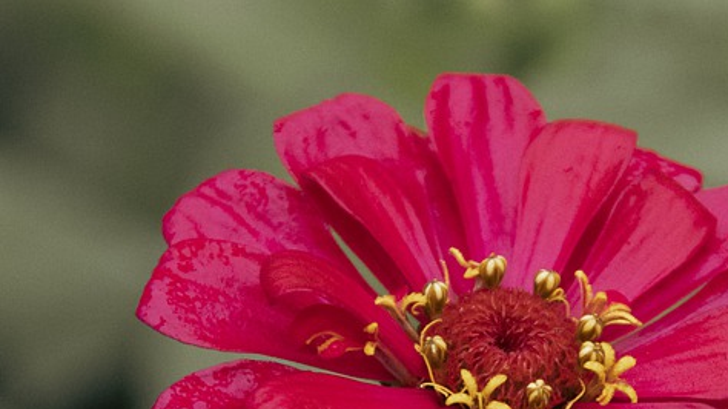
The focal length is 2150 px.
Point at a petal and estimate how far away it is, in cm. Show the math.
Position in the image: (232, 308)
Endpoints: (152, 274), (383, 369)
Size in pixels = sqrt((383 - 152)^2 + (369 - 274)^2) = 250 px
Real size: about 2.1 cm
Distance = focal length * real size / size in pixels = 2150 * 2.1 / 250 = 18.1 cm
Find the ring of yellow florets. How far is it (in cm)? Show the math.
Position in the image: (515, 348)
Endpoints: (373, 329), (628, 369)
Size in pixels = sqrt((628 - 373)^2 + (369 - 329)^2) = 258 px
Real size: about 2.3 cm
Distance = focal length * real size / size in pixels = 2150 * 2.3 / 258 = 19.2 cm
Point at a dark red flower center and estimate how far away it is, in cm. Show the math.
Position in the image: (512, 346)
Endpoints: (440, 322), (579, 369)
Size in pixels = sqrt((579 - 440)^2 + (369 - 322)^2) = 147 px
Real size: about 1.3 cm
Distance = focal length * real size / size in pixels = 2150 * 1.3 / 147 = 19.0 cm
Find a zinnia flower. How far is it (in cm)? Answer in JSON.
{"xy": [501, 371], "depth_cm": 18.4}
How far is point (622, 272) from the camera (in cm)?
19.4
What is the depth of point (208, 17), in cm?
24.1
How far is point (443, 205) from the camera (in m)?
0.20
